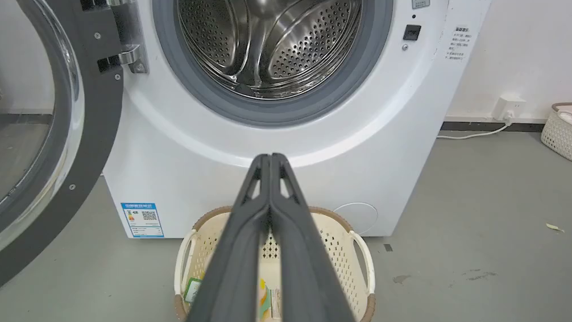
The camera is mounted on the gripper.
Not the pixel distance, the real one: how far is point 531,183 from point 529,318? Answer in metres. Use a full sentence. Between point 531,183 and point 529,318, the distance is 0.526 meters.
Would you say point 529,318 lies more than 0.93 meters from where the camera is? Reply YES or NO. NO.
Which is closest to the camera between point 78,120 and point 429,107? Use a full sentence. Of point 78,120 and point 429,107, nearest the camera position is point 78,120.
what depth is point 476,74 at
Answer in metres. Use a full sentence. Point 476,74 appears at a camera distance of 1.010 meters.
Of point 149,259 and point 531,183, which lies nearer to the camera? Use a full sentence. Checking point 149,259 against point 531,183, the one with less depth is point 149,259.
